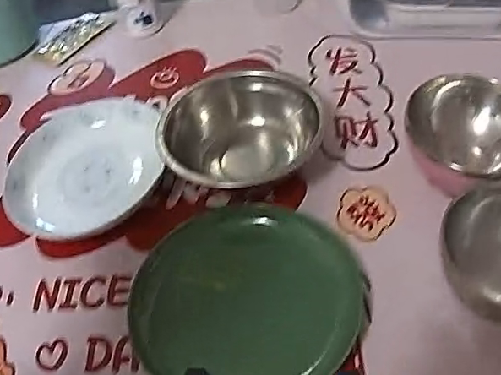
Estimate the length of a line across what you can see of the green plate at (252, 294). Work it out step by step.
Actual size ≈ 17.8 cm
Edge pixels: (136, 274), (356, 339)
Apparent size = √((356 − 136)² + (339 − 274)²) = 229 px
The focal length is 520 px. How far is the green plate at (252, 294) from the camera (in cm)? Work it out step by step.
Distance from the camera = focal length × actual size / apparent size = 520 × 17.8 / 229 = 40.4 cm
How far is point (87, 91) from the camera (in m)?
0.576
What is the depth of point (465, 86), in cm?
42.1
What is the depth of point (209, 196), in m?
0.464
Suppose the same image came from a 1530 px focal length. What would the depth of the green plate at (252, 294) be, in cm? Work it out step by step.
Distance from the camera = focal length × actual size / apparent size = 1530 × 17.8 / 229 = 118.9 cm
